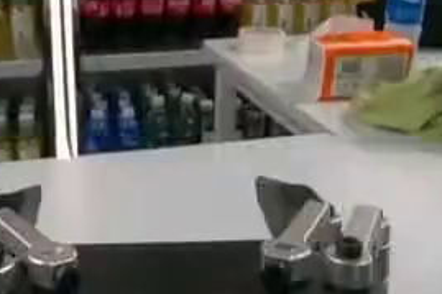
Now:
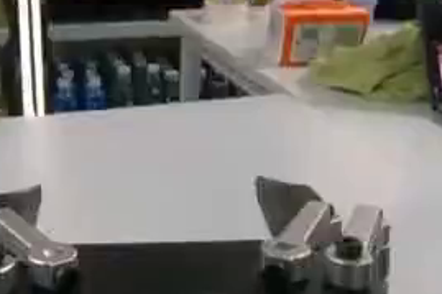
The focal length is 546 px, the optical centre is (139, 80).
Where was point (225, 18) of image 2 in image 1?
[261, 48]
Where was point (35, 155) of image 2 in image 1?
[64, 202]
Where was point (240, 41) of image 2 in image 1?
[277, 73]
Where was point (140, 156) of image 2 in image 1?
[173, 204]
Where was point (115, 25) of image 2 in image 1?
[149, 55]
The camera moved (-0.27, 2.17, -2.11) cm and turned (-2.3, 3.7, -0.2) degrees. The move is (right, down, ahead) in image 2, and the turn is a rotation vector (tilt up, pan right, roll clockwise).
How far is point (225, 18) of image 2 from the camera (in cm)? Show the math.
In image 1: (261, 48)
Lens distortion: small
Without the rotation = (261, 48) rotated by (2.3, -3.7, 0.2) degrees = (225, 27)
Shift in y = 27 - 18 = 9 px, too small to triangulate
Estimated depth ≈ 117.1 cm
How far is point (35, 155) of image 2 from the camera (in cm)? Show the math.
In image 1: (64, 202)
Lens distortion: small
Without the rotation = (64, 202) rotated by (2.3, -3.7, 0.2) degrees = (28, 180)
Shift in y = 180 - 155 = 25 px
Pixels from centre = 180 - 80 = 100 px
Depth = (focal length * move down - pixels from centre * move ahead) / shift = (546 * 2.17 - 100 * (-2.11)) / 25 = (1184.82 - (-211)) / 25 = 1395.82 / 25 = 55.8 cm
